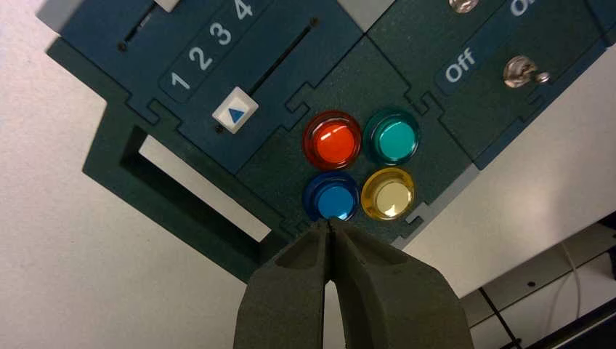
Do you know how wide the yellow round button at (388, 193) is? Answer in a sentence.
The width across the yellow round button at (388, 193) works out to 3.1 cm.

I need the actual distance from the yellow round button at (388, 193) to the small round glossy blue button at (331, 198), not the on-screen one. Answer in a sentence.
The straight-line distance between the yellow round button at (388, 193) and the small round glossy blue button at (331, 198) is 3.3 cm.

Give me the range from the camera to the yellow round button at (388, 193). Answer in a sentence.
The z-distance from the camera to the yellow round button at (388, 193) is 17.8 cm.

